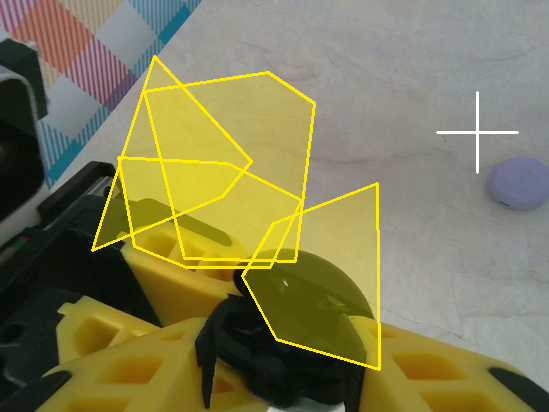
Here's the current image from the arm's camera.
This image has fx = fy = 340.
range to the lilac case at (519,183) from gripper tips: 31.5 centimeters
